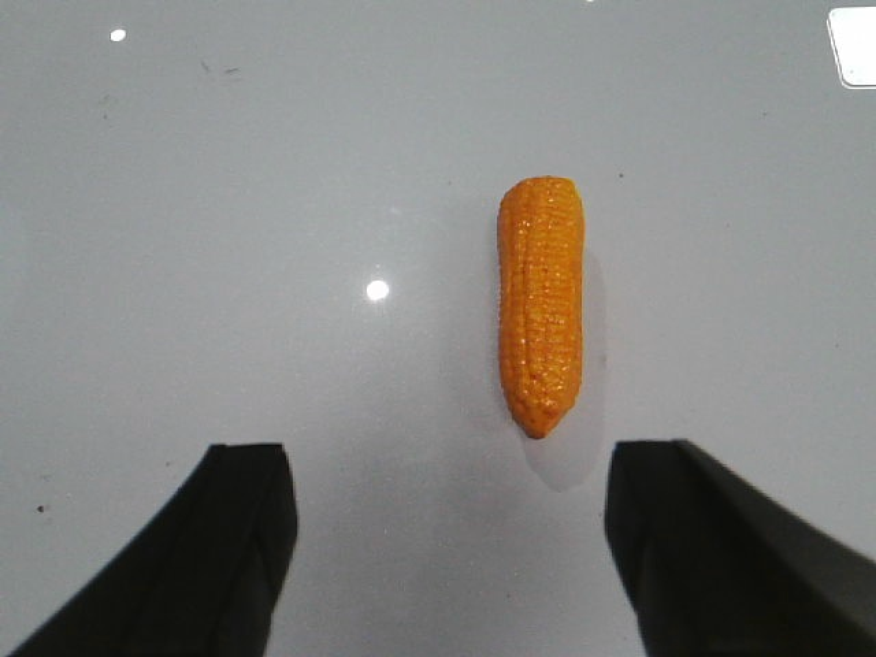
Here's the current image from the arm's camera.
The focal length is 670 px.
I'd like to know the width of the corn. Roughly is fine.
Approx. 37 mm.
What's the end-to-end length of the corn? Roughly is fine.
Approx. 130 mm.
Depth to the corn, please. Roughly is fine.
Approx. 329 mm.
